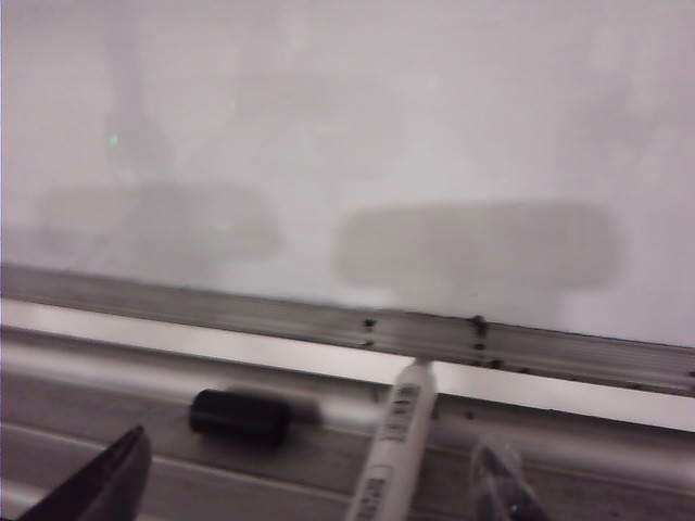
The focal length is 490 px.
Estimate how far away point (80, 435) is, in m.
0.180
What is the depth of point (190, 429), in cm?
18.0
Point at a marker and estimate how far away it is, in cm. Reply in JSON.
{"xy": [382, 498], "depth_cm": 13.3}
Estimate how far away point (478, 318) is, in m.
0.167
